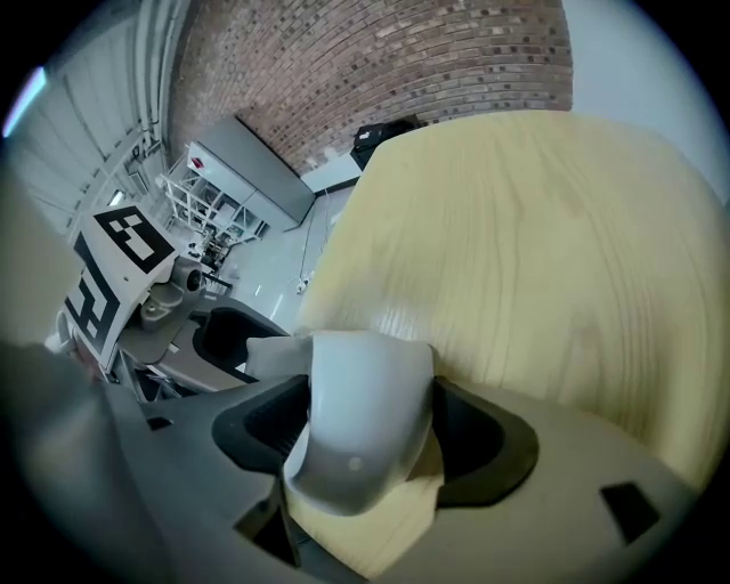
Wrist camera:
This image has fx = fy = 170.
In camera coordinates, the surface at (370,303) has a depth of 15.0 cm.
The distance from the camera to the surface at (492,216) is 12.3 cm.
distance from the surface at (291,225) to the surface at (339,170) is roughly 88.5 cm
The camera is separated from the surface at (517,230) by 10.7 cm.
The straight-line distance between the surface at (492,216) and the surface at (495,184) is 4.8 cm.
